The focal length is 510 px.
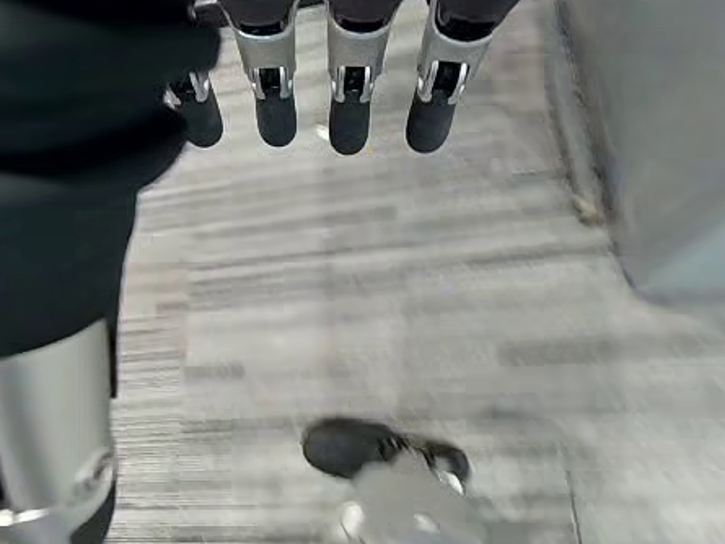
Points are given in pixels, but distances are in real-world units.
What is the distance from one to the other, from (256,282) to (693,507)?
523 millimetres

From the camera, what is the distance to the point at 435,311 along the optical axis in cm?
62.9

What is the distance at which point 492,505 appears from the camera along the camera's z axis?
1.844 ft

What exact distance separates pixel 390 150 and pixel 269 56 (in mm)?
562

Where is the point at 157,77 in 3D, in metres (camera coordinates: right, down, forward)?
(-0.026, -0.025, 0.064)

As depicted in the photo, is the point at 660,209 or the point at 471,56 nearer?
the point at 471,56

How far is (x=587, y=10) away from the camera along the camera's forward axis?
587 mm

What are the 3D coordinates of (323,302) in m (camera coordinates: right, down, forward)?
(-0.050, 0.038, 0.656)

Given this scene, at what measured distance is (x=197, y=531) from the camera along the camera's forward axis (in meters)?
0.601

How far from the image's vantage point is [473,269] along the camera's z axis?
636mm

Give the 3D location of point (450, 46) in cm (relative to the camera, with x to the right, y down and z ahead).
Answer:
(2.3, -6.1, 14.0)

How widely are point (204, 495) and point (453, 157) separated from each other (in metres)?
0.524

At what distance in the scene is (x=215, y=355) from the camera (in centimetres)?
66.0

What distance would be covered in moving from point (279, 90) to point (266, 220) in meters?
0.542

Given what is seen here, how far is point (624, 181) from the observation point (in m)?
0.555

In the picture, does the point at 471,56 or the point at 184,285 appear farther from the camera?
the point at 184,285

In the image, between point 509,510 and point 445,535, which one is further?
point 509,510

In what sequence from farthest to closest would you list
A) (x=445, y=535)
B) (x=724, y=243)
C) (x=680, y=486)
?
(x=680, y=486)
(x=724, y=243)
(x=445, y=535)

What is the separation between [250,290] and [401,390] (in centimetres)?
23.5

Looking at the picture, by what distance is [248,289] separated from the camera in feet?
2.230

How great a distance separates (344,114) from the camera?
184 millimetres

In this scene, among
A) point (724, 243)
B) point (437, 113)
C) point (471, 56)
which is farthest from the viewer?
point (724, 243)

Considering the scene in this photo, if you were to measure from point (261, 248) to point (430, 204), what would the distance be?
233 millimetres
